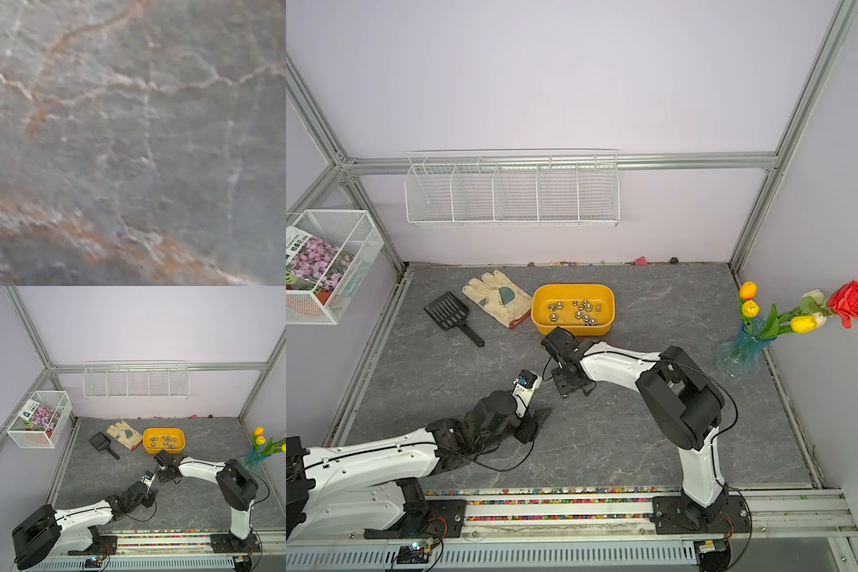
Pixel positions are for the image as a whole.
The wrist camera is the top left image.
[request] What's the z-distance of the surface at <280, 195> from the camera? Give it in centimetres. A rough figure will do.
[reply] 10 centimetres
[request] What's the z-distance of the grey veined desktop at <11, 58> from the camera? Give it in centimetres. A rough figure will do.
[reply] 8 centimetres
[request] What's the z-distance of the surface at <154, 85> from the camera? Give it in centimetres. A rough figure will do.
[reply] 9 centimetres
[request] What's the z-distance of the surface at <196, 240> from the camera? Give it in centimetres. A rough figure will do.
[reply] 10 centimetres
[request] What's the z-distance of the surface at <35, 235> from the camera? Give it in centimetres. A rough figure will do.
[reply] 9 centimetres
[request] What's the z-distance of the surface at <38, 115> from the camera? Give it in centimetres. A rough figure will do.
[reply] 8 centimetres
